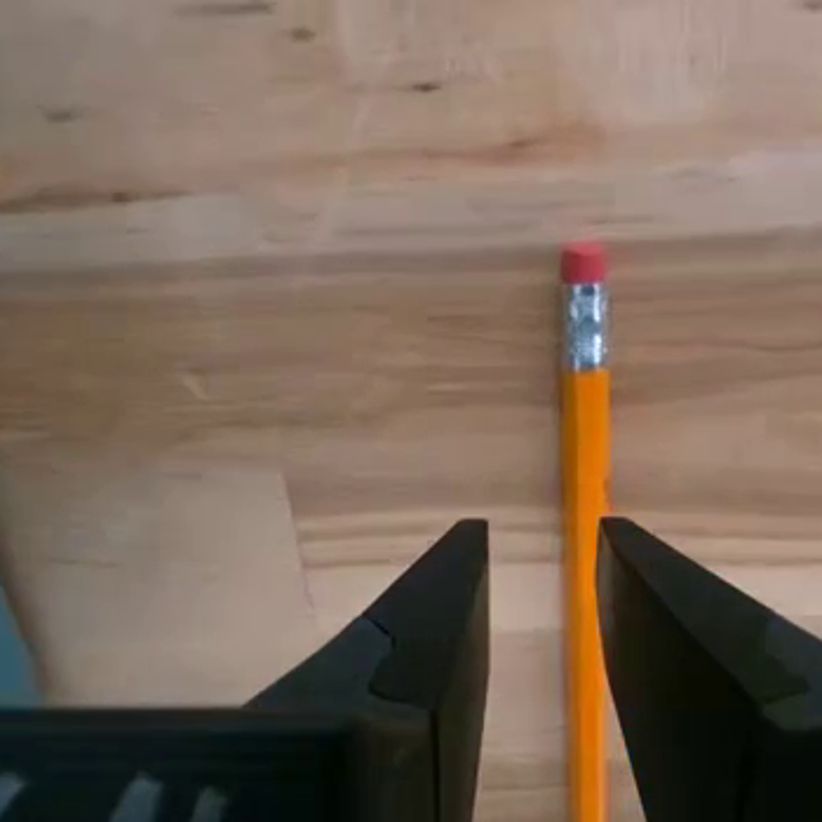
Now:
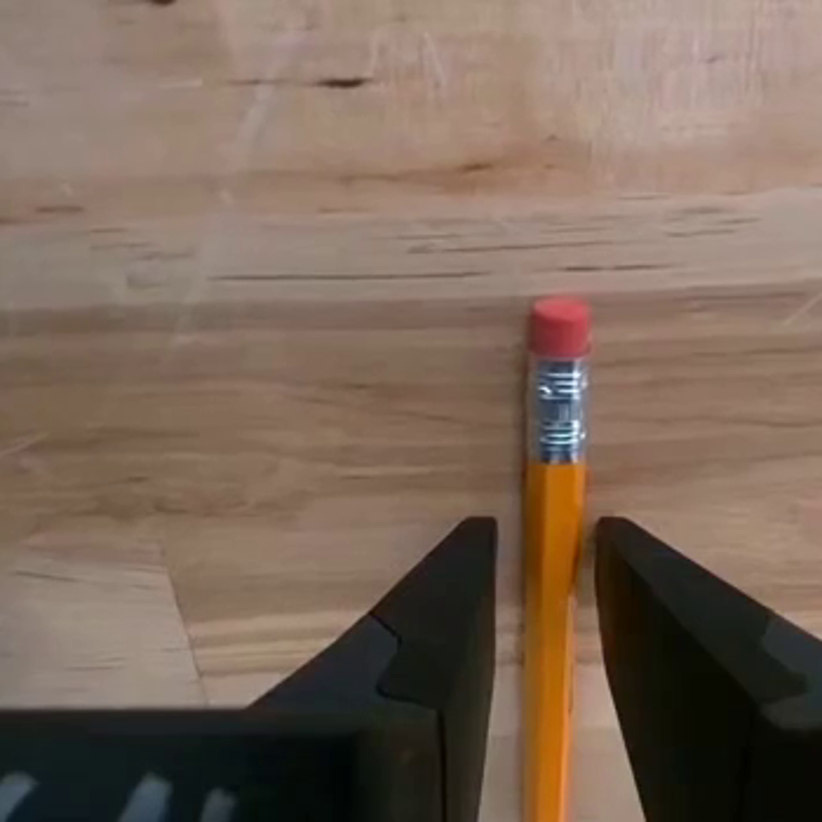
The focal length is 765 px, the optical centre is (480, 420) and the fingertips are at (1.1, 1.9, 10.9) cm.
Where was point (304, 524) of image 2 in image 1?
[393, 432]
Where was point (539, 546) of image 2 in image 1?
[574, 449]
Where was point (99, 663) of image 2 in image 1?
[224, 554]
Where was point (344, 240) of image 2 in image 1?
[425, 202]
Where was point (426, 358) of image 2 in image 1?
[485, 293]
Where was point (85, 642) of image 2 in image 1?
[215, 535]
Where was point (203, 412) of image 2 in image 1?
[318, 340]
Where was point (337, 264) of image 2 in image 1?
[420, 220]
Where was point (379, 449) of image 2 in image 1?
[450, 369]
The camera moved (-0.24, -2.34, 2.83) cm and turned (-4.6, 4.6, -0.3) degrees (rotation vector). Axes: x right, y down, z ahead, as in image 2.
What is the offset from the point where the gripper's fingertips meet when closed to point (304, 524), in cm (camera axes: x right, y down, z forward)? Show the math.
Match in image 1: (393, 432)
Lens distortion: small
With the camera's turn undone = (393, 432) rotated by (4.6, -4.6, 0.3) degrees = (330, 370)
Parallax in y = 370 − 524 = -154 px
Pixels from centre = 370 − 420 = -50 px
Depth = (focal length × move down − pixels from centre × move ahead) ÷ parallax = (765 × (-2.34) − (-50) × 2.83) ÷ (-154) = (-1790.1 − (-141.5)) ÷ (-154) = -1648.6 ÷ (-154) = 10.7 cm
Right of the camera = (x − centre x) × depth ÷ focal length = (304 − 480) × 10.7 ÷ 765 = -2.5 cm
Down from the camera = (y − centre y) × depth ÷ focal length = (524 − 420) × 10.7 ÷ 765 = 1.5 cm
From the fingertips = (right, down, depth) − fingertips = (-2.5, 1.5, 10.7) − (1.1, 1.9, 10.9) = (-3.6, -0.4, -0.2) cm
Between the fingers? maybe
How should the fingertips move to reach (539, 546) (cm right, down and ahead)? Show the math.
Match in image 1: (574, 449)
Lens distortion: small
With the camera's turn undone = (574, 449) rotated by (4.6, -4.6, 0.3) degrees = (512, 388)
Parallax in y = 388 − 546 = -158 px
Pixels from centre = 388 − 420 = -32 px
Depth = (focal length × move down − pixels from centre × move ahead) ÷ parallax = (765 × (-2.34) − (-32) × 2.83) ÷ (-158) = (-1790.1 − (-90.56)) ÷ (-158) = -1699.54 ÷ (-158) = 10.8 cm
Right of the camera = (x − centre x) × depth ÷ focal length = (539 − 480) × 10.8 ÷ 765 = 0.8 cm
Down from the camera = (y − centre y) × depth ÷ focal length = (546 − 420) × 10.8 ÷ 765 = 1.8 cm
From the fingertips = (right, down, depth) − fingertips = (0.8, 1.8, 10.8) − (1.1, 1.9, 10.9) = (-0.3, -0.1, -0.1) cm
Between the fingers? yes
